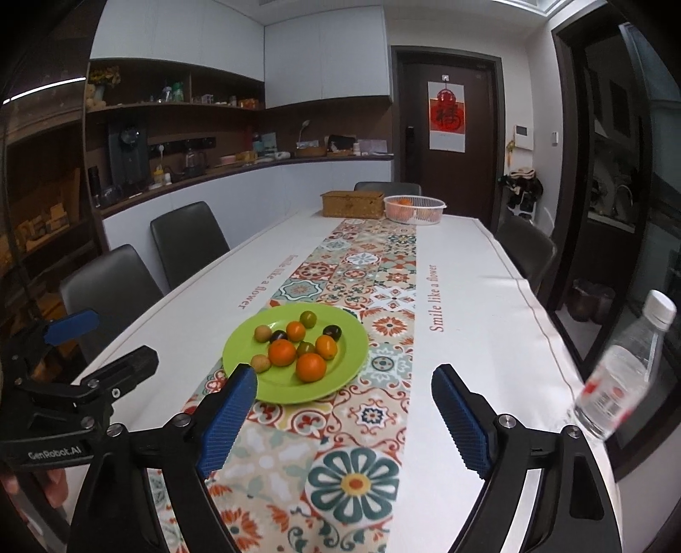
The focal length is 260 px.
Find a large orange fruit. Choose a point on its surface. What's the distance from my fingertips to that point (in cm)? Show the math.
Where the fingertips would meet: at (346, 365), depth ≈ 12.9 cm
Large orange fruit: at (280, 352), depth ≈ 34.7 cm
Ahead = object depth - fingertip depth = 34.7 - 12.9 = 21.8 cm
Right of the fingertips ≈ -8.9 cm
Down from the fingertips ≈ 4.5 cm
Straight-line distance = √(ahead² + right² + down²) = √(21.8² + (-8.9)² + 4.5²) = 24.0 cm
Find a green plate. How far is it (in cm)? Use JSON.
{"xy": [280, 385], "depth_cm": 32.2}
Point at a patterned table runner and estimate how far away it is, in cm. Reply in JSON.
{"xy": [308, 479], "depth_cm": 21.8}
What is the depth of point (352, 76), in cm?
144.3
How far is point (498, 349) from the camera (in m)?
0.366
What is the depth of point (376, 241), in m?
0.801
